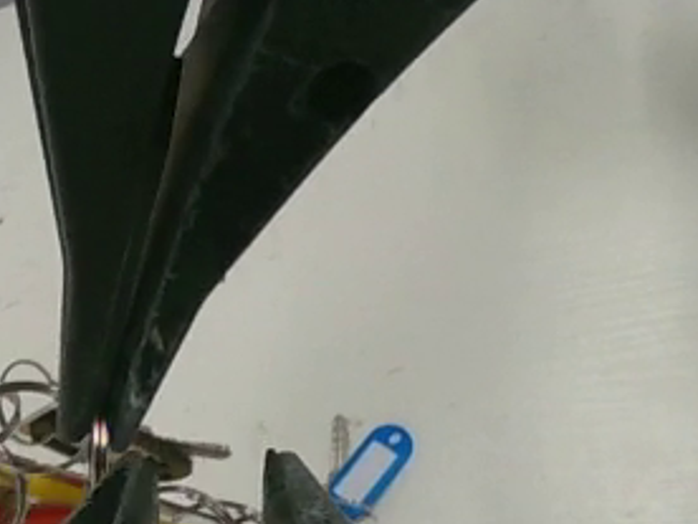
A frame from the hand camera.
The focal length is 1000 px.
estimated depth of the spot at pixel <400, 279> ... 49 cm
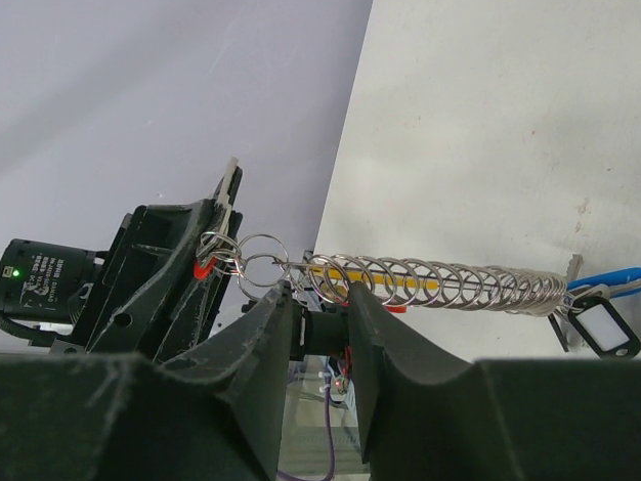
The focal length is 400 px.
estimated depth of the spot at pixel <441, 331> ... 38 cm
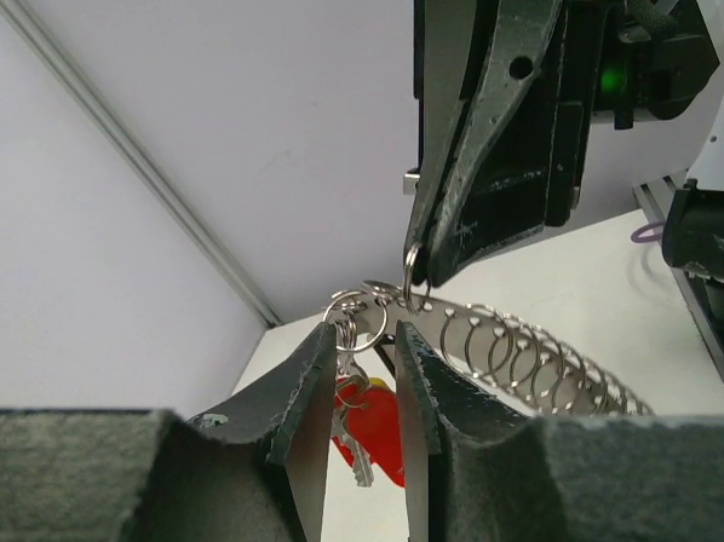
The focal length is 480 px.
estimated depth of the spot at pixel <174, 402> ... 78 cm
